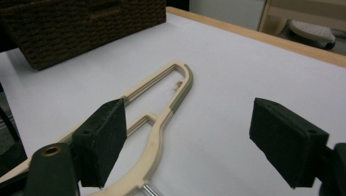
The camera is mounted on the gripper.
In camera coordinates, the spot at pixel <14, 181> has a depth of 0.059m.
Measured in 3D, the distance from the spot at pixel <292, 178> to the spot at pixel <287, 14> is 1.532m.
The spot at pixel <287, 14> is at a depth of 1.244m.
The spot at pixel <312, 58> lies at roughly 0.398m from the camera.
The front-to-back separation from the spot at pixel <292, 178> back to the spot at pixel <204, 141> is 0.164m.
In this image, the depth of the spot at pixel <95, 19> is roughly 0.406m.
